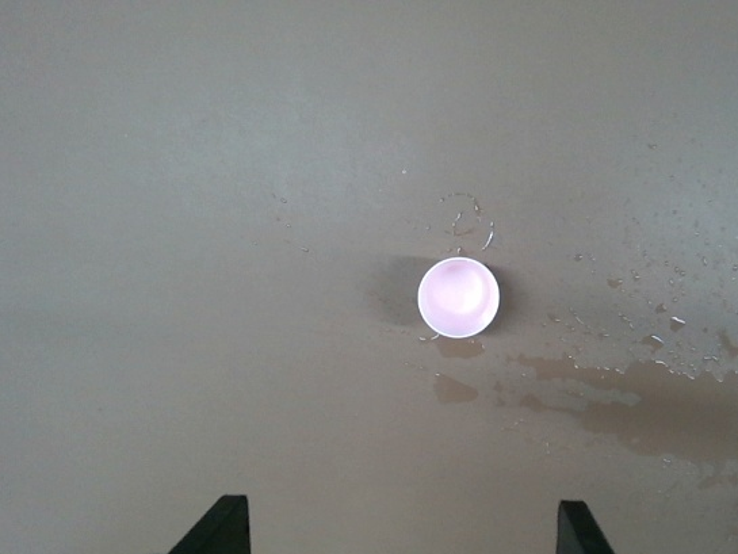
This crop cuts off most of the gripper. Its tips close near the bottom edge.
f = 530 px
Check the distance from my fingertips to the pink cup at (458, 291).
I estimate 40.0 cm.
